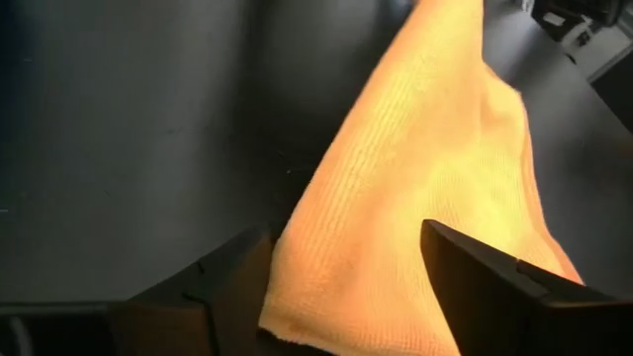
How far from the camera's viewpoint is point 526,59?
360 millimetres

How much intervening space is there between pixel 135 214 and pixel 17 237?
0.035 metres

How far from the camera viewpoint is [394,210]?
0.144 meters

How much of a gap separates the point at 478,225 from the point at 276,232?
0.108 m

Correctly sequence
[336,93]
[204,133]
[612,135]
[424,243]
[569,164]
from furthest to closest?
1. [612,135]
2. [569,164]
3. [336,93]
4. [204,133]
5. [424,243]

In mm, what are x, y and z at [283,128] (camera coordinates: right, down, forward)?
(-20, -29, 176)

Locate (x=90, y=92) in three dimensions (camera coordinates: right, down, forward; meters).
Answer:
(-0.106, -0.041, 0.146)

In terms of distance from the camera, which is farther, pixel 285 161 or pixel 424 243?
pixel 285 161

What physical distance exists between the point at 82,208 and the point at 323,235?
0.296 ft

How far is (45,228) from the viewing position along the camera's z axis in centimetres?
11.0

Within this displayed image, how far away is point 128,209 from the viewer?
0.123m

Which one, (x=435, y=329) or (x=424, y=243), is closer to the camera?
(x=424, y=243)

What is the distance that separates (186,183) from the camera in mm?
138

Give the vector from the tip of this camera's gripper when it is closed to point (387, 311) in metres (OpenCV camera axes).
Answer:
(0.017, 0.033, 0.016)

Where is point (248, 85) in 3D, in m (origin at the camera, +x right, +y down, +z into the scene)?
(-0.041, -0.055, 0.185)

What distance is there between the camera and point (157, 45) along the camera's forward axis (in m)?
0.177

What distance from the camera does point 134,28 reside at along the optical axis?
178 mm

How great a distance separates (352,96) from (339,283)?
13.6 centimetres

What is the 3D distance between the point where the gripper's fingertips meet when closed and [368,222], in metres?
0.019

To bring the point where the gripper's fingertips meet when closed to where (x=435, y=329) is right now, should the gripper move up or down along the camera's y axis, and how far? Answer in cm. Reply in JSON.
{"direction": "down", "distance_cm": 4.3}

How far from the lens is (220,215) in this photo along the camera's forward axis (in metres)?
0.135

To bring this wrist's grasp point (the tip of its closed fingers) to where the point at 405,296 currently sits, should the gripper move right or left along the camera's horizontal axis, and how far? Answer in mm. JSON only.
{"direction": "right", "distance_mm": 26}

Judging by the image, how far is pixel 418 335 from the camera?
0.416 ft

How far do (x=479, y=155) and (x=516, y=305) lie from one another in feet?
0.529

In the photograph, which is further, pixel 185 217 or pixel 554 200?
pixel 554 200

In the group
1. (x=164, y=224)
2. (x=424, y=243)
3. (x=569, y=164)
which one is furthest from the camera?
(x=569, y=164)

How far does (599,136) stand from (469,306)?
13.44 inches
